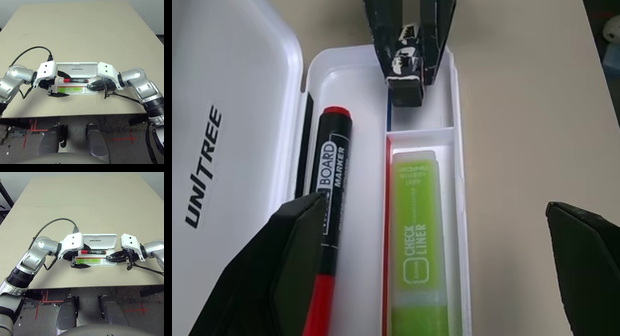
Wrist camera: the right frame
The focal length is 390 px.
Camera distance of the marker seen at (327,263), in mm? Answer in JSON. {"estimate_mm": 183}
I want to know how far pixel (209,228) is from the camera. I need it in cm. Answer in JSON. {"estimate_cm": 16.0}
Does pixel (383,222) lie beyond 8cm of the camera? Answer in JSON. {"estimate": true}
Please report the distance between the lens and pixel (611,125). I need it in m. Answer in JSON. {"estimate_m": 0.210}
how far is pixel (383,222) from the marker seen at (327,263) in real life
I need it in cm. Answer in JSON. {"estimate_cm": 3.2}
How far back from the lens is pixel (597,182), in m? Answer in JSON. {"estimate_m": 0.196}
